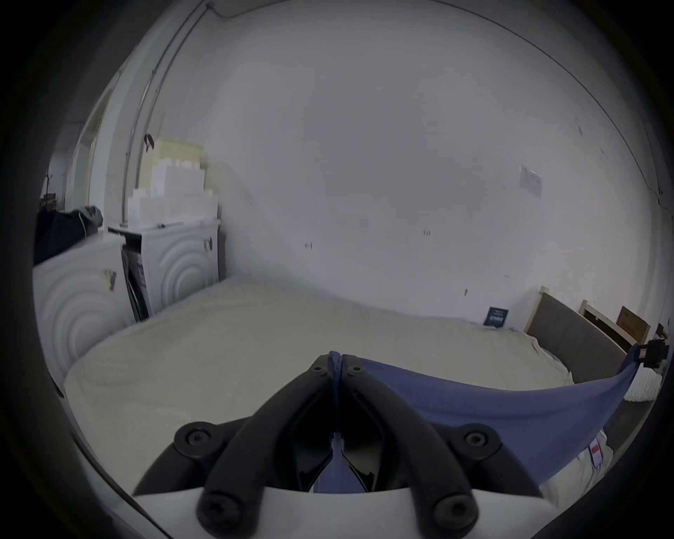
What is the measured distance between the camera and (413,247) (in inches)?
40.65

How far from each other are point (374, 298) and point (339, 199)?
1.958 ft

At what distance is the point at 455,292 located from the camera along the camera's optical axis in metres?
1.04

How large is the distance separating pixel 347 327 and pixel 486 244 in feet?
2.99

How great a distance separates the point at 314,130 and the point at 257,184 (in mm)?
474

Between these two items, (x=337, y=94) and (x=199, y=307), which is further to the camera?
(x=337, y=94)

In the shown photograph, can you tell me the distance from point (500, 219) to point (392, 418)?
1286mm

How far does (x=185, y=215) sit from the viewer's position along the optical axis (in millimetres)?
857

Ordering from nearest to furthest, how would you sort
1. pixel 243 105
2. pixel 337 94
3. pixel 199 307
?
1. pixel 199 307
2. pixel 337 94
3. pixel 243 105

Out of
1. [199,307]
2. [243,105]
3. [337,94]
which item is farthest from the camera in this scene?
[243,105]

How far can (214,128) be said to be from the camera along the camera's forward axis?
3.407ft

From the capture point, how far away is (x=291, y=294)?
105.9 cm

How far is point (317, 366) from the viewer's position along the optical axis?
95mm

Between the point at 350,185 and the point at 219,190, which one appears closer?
the point at 350,185

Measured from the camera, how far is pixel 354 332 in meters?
0.82

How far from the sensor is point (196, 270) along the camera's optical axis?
37.90 inches

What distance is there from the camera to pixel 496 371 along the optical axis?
59.1cm

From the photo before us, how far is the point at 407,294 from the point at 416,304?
0.280 feet

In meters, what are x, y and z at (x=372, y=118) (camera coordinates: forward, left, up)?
(0.878, -0.192, 0.838)

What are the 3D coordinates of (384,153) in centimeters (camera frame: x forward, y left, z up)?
(92.9, -24.8, 62.1)

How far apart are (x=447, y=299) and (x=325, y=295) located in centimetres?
73.1

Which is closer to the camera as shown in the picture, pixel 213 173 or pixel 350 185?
pixel 350 185

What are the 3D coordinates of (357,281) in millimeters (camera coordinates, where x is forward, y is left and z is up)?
(1142, -112, -68)
